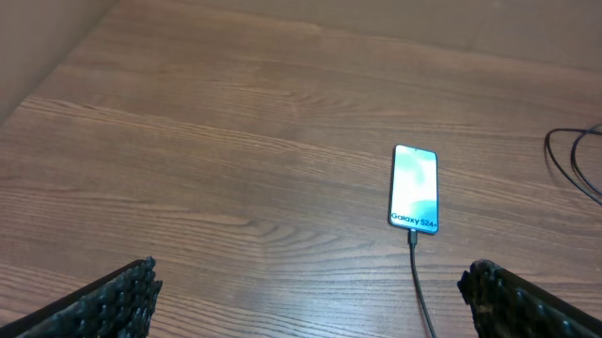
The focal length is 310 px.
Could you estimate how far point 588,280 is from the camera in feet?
1.46

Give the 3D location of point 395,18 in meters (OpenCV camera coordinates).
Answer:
(0.218, -0.354, 0.709)

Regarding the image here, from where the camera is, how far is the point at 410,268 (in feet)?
1.42

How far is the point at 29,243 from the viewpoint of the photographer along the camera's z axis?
1.347 feet

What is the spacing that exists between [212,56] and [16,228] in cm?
44.6

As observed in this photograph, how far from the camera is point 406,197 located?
1.603 ft

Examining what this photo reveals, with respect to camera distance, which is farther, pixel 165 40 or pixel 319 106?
pixel 165 40

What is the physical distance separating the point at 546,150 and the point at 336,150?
0.41 metres

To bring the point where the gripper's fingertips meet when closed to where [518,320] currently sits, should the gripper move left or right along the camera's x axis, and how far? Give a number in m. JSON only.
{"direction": "right", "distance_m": 0.053}

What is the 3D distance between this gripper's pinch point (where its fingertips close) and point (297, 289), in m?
0.34

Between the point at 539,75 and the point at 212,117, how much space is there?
74.5 centimetres

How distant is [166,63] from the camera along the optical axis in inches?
24.66

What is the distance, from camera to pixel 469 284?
0.09 meters

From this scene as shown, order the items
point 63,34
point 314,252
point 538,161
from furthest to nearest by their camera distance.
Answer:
point 63,34 > point 538,161 > point 314,252

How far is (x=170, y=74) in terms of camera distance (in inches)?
23.96

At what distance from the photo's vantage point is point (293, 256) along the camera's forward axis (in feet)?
1.41

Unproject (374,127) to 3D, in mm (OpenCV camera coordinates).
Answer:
(137, -80, 575)

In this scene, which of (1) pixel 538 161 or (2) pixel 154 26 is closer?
(1) pixel 538 161

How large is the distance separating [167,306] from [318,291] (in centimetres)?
19.3

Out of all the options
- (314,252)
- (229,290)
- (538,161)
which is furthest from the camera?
(538,161)

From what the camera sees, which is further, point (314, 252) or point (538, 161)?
point (538, 161)

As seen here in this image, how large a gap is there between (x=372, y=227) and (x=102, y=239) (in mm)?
387

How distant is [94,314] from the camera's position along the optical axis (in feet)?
0.22

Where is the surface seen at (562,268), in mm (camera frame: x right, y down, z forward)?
(389, 149, 452)

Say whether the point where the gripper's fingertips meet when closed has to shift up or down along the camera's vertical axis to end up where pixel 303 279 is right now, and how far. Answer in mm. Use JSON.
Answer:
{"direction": "down", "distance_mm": 115}

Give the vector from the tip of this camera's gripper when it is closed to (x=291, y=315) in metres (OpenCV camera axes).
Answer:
(-0.013, 0.153, 0.293)

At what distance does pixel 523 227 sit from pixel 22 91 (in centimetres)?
90.2
